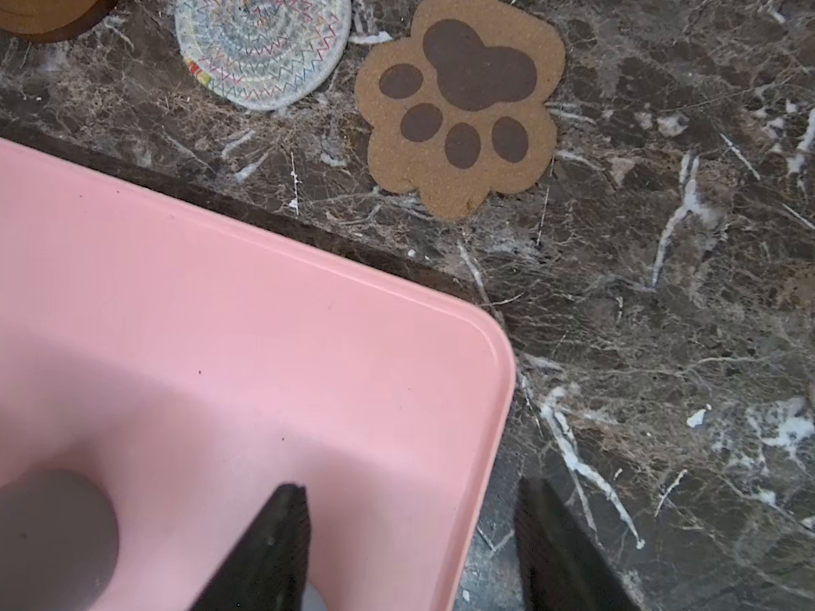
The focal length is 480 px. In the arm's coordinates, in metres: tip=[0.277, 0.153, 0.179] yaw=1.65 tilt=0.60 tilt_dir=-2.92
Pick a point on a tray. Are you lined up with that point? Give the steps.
Tray: pixel (174, 293)
Spot straight below the gripper: (436, 376)
Error right in the image ≈ -0.150 m
Error up in the image ≈ 0.042 m
Image right, in the arm's axes = (cos(yaw), sin(yaw)) = (cos(1.65), sin(1.65)) = (-0.079, 0.997)
Image up, in the arm's axes = (-sin(yaw), cos(yaw)) = (-0.997, -0.079)
Move = error right × image right + error up × image up = -0.150 × (-0.079, 0.997) + 0.042 × (-0.997, -0.079) = (-0.030, -0.153) m
Goal = tip + move = (0.277, 0.153) + (-0.030, -0.153) = (0.247, 0.000) m
Length of the move = √((-0.030)² + (-0.153)²) = 0.156 m
Lined up (within 0.02 m)? 0.156 ≥ 0.02, so no
